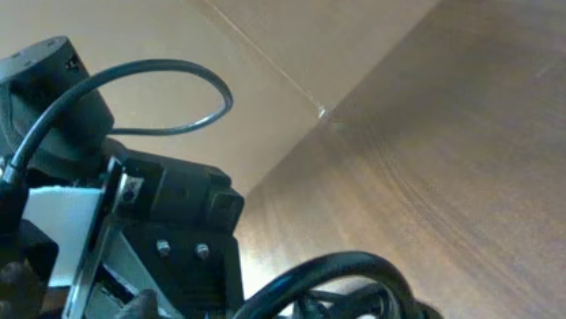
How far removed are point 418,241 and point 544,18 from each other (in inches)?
15.04

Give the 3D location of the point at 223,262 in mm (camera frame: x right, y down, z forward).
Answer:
(-29, 50, 213)

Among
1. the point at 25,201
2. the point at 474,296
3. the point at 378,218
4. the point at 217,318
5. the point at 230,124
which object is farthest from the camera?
the point at 230,124

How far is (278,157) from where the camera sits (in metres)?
1.02

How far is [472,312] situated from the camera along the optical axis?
1.549 feet

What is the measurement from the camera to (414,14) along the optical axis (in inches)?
37.37

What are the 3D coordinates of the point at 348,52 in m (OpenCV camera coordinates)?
(0.134, -0.223, 0.950)

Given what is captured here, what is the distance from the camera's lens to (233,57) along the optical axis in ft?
2.96

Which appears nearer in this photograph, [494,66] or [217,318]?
[217,318]

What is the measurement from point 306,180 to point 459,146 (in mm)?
316

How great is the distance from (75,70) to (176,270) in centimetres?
12.8

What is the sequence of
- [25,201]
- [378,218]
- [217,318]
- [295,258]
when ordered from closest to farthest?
[25,201], [217,318], [378,218], [295,258]

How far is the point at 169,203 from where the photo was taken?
217 mm

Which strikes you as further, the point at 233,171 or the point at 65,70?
the point at 233,171

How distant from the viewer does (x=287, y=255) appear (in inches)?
30.14

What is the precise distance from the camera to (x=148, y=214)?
8.36 inches

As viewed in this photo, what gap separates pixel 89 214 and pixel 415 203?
505 millimetres

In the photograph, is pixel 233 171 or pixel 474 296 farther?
pixel 233 171

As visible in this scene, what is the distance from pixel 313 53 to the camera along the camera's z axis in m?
0.94

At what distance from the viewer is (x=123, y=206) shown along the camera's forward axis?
0.667 feet

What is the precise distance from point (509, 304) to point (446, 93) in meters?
0.38

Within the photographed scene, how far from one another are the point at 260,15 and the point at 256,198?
15.39 inches

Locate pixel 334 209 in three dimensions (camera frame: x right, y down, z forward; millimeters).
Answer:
(82, 83, 758)
